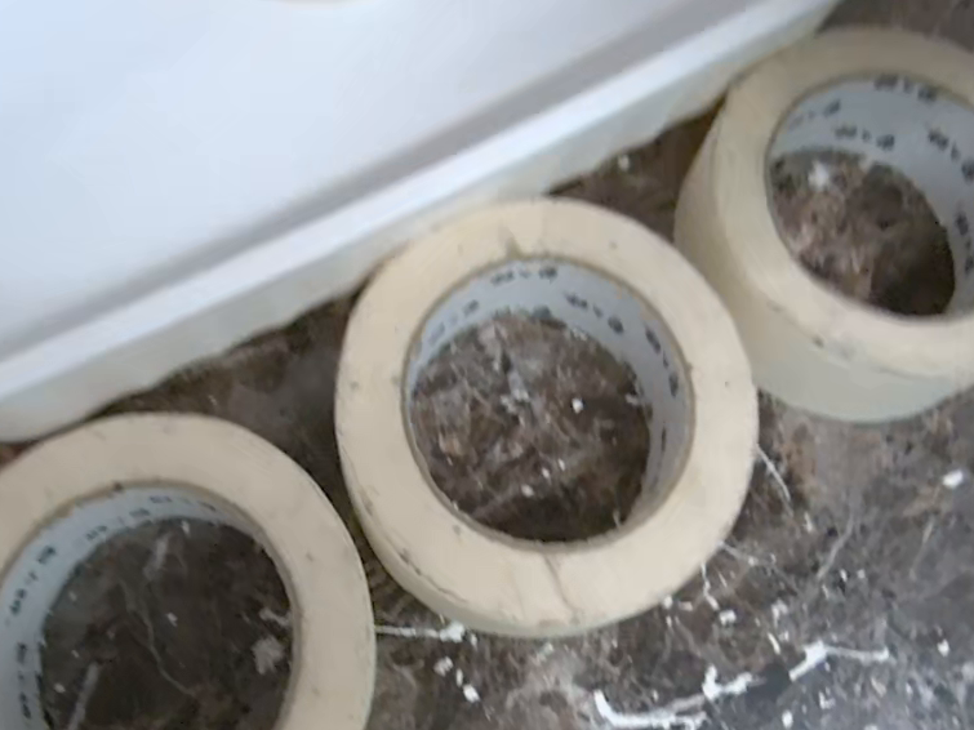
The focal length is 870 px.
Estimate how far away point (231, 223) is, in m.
0.287
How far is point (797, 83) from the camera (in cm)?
26.8
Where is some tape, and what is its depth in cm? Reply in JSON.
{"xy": [893, 97], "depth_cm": 27.8}
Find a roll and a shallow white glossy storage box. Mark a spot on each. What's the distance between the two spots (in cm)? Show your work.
Roll: pixel (565, 263), depth: about 25.0 cm
Shallow white glossy storage box: pixel (32, 161), depth: about 29.1 cm
Difference across the image: about 17.5 cm
Depth difference = 29.1 - 25.0 = 4.1 cm
Straight-line distance = sqrt(difference across the image^2 + depth difference^2) = sqrt(17.5^2 + 4.1^2) = 18.0 cm
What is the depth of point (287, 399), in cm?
27.4
